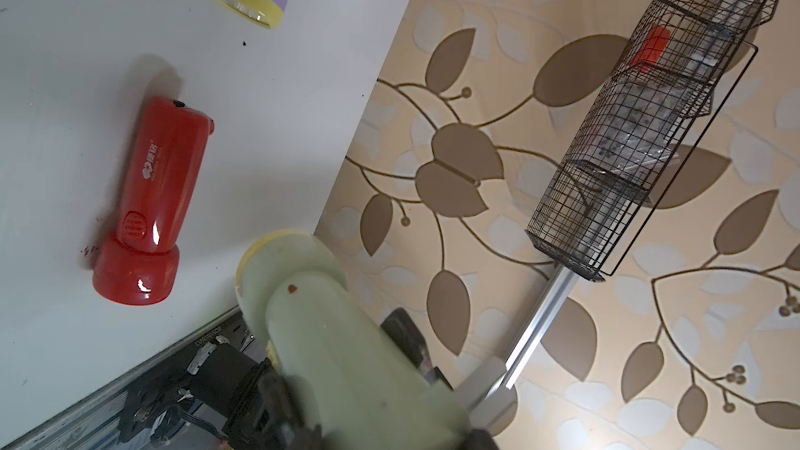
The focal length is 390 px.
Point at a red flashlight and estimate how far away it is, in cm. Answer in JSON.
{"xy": [139, 254], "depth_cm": 24.0}
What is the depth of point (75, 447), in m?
0.32
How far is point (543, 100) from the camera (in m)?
0.63
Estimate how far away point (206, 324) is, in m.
0.44
